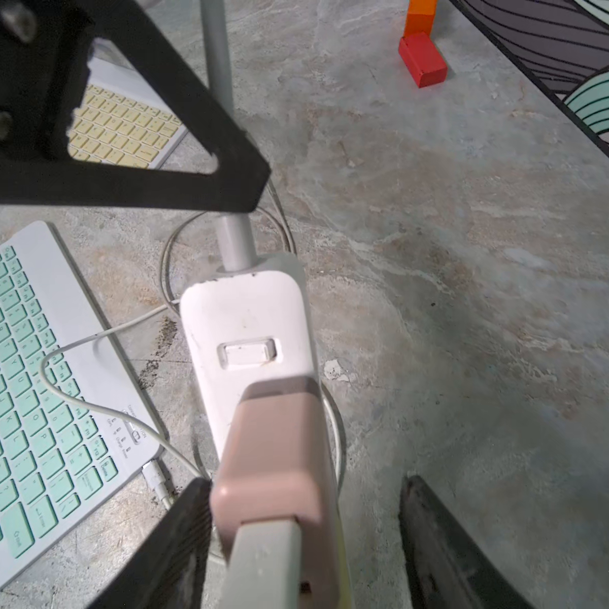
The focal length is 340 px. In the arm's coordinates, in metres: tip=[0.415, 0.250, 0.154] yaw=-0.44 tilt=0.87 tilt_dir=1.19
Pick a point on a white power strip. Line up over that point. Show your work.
White power strip: at (250, 315)
Going straight down, the gripper lands at: (300, 496)
Gap right in the picture ≈ -0.015 m
Gap up in the picture ≈ 0.045 m
Picture right, in the arm's axes = (cos(yaw), sin(yaw)) = (cos(-0.44), sin(-0.44)) = (0.905, -0.426)
Picture up, in the arm's axes = (-sin(yaw), cos(yaw)) = (0.426, 0.905)
Move = gap right * picture right + gap up * picture up = -0.015 * (0.905, -0.426) + 0.045 * (0.426, 0.905) = (0.006, 0.047) m
Goal = tip + move = (0.415, 0.250) + (0.006, 0.047) = (0.421, 0.297) m
Distance to move = sqrt(0.006^2 + 0.047^2) = 0.047 m
Already lined up (within 0.02 m)? 0.047 >= 0.02, so no
